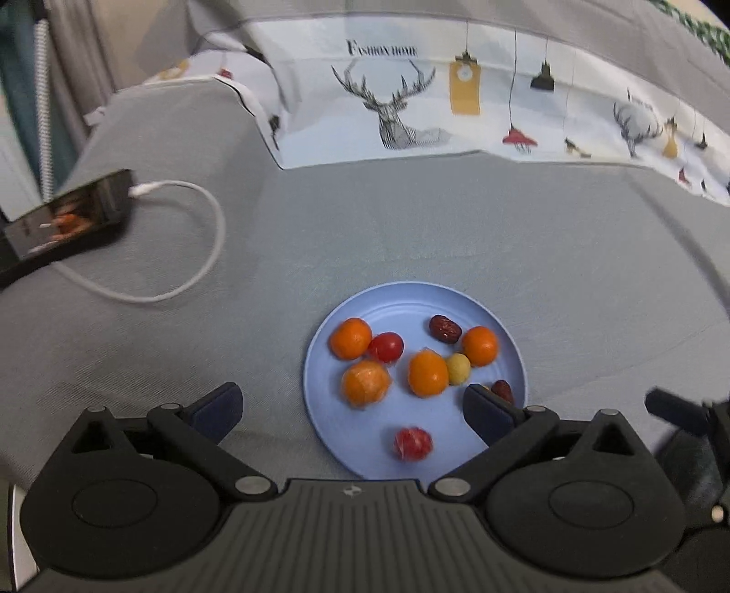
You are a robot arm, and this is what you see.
- From where the camera is, is the blue plate at pixel 507,338 the more distant one compared to the point at 311,79?
Options: No | Yes
- No
- dist the wrapped orange at pixel 366,382 to the blue plate at pixel 507,338?
Options: 14.2 centimetres | 9.1 centimetres | 34.6 centimetres | 22.2 centimetres
- 14.2 centimetres
- Quick check: how far is the point at 300,182 from the point at 256,294?
Options: 22.5 centimetres | 39.0 centimetres
- 22.5 centimetres
